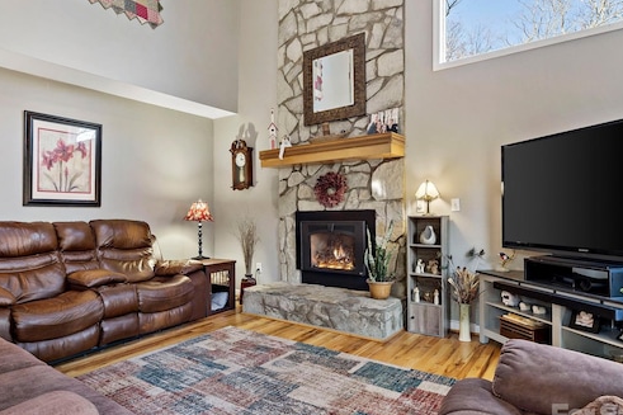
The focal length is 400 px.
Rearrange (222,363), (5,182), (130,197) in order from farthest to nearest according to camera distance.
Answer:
(130,197), (5,182), (222,363)

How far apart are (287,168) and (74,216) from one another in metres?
2.40

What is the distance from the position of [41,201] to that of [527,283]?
13.9 ft

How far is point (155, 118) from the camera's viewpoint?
4715 mm

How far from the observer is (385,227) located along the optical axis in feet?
13.3

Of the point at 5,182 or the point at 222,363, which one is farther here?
the point at 5,182

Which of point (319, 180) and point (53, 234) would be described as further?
point (319, 180)

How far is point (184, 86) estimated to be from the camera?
4.43 meters

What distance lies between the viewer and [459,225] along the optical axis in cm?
372

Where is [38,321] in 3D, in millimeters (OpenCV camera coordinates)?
(-1893, 792, 2596)

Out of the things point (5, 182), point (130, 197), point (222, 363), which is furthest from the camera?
point (130, 197)

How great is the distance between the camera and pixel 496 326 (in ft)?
11.5

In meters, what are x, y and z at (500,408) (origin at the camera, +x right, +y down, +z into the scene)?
(0.63, 0.68, 1.41)

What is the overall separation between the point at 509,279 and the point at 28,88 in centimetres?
450

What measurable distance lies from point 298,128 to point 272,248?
1500 mm

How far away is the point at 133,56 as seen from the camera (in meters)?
3.89

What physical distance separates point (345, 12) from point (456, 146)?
1928 mm

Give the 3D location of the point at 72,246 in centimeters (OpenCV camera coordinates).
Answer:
(-223, 37, 352)

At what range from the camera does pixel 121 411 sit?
1346 millimetres

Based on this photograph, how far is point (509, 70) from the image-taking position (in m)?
3.49

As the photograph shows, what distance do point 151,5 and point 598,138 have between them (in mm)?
4157

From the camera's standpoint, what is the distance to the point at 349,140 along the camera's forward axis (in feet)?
12.8
